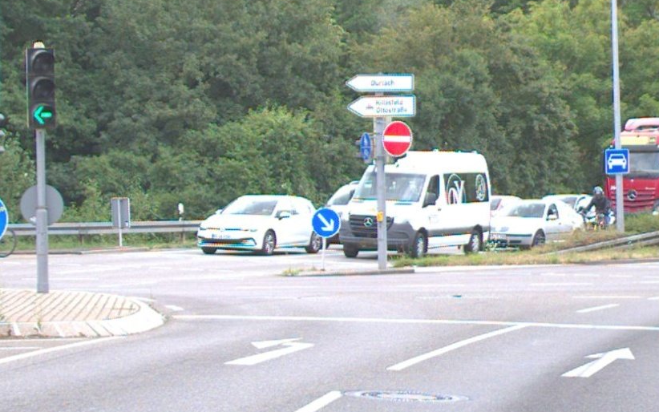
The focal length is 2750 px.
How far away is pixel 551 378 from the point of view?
2484cm

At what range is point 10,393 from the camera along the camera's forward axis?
70.4 feet

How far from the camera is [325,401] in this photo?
68.7 feet

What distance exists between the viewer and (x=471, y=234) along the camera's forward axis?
224 feet

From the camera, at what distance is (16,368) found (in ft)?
81.1

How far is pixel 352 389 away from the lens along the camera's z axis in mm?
22396

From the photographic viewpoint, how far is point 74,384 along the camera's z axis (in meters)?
22.8

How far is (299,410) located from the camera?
65.6ft
